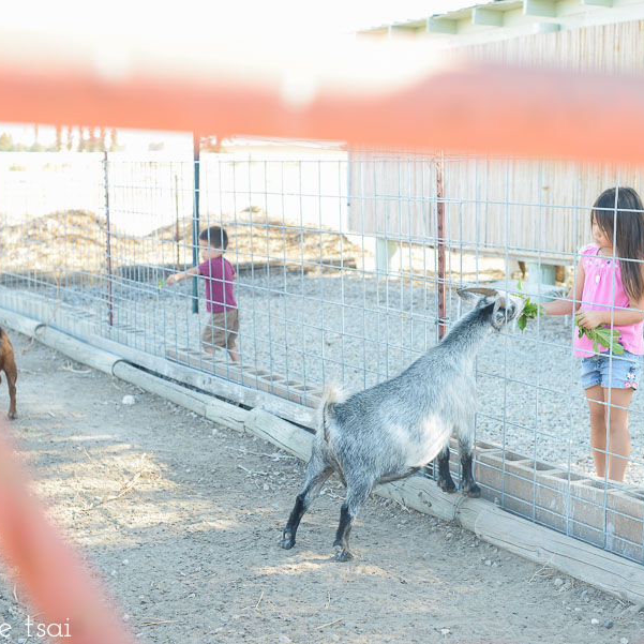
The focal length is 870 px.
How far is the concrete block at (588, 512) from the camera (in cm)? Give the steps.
Endpoints: (584, 477), (592, 544)
Physical size ≈ 30.4 cm
Apparent size = √((592 − 584)² + (544 − 477)²) = 67 px
Distance from the camera = focal length × physical size ÷ apparent size = 870 × 30.4 ÷ 67 = 394.7 cm
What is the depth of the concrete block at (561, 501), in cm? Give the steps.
Endpoints: (559, 468), (559, 530)
Physical size ≈ 29.1 cm
Apparent size = 530 − 468 = 62 px
Distance from the camera = focal length × physical size ÷ apparent size = 870 × 29.1 ÷ 62 = 408.3 cm
